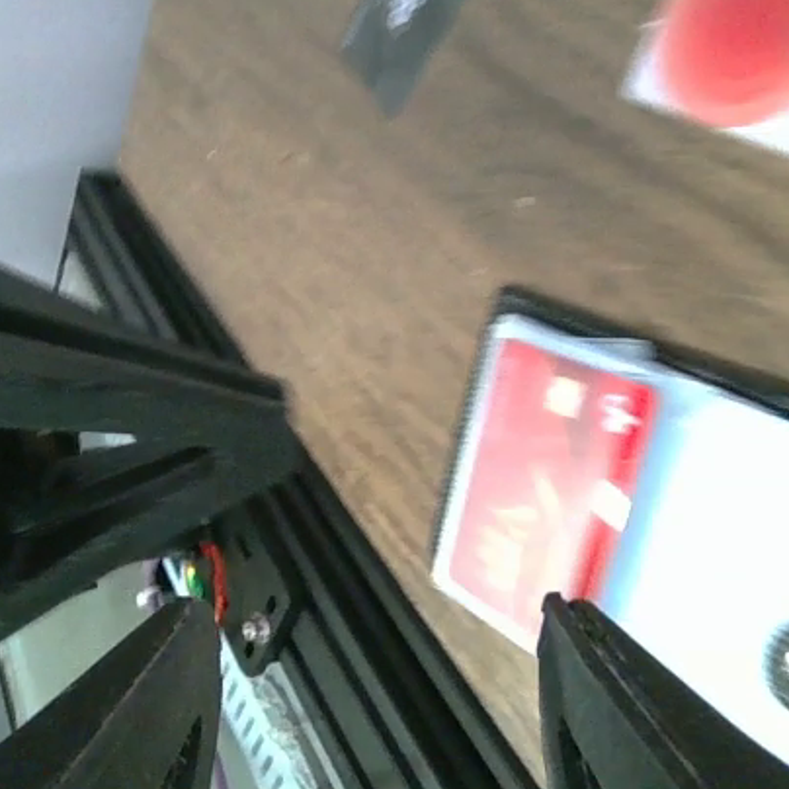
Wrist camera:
Q: In this picture, the red credit card near (555,452) is left of the gripper or right? Tell me briefly.
A: Right!
Q: What's the remaining forward stroke to the red credit card near (555,452)? Tell me briefly.
A: Approx. 123 millimeters.
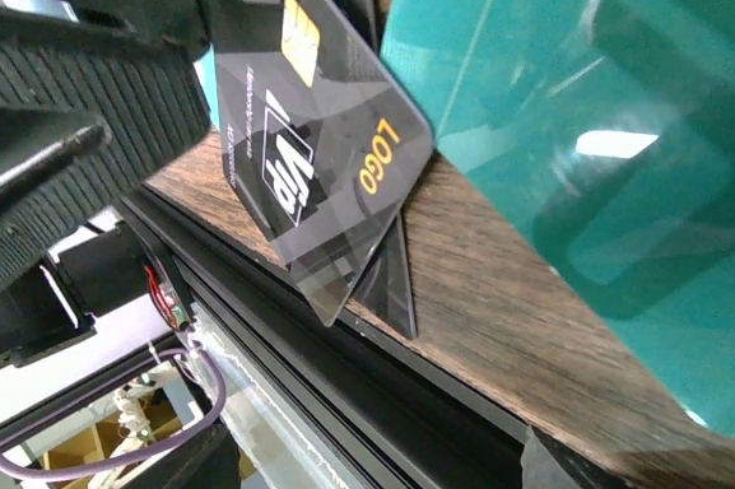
Q: In this picture, the gold chip is left of the gripper or right? Tell me briefly.
A: Left!
Q: What's the remaining forward stroke to the gold chip? Tell me briefly.
A: Approx. 9 millimeters.
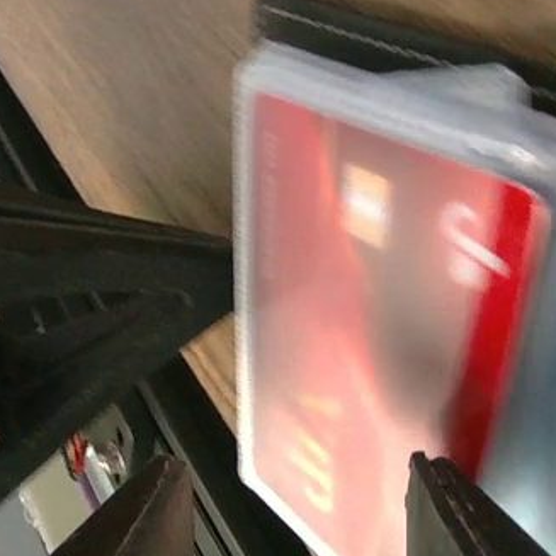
Q: In this picture, the red VIP card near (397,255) is left of the gripper or right? Tell me briefly.
A: Right!
Q: What's the remaining forward stroke to the red VIP card? Tell me briefly.
A: Approx. 12 millimeters.
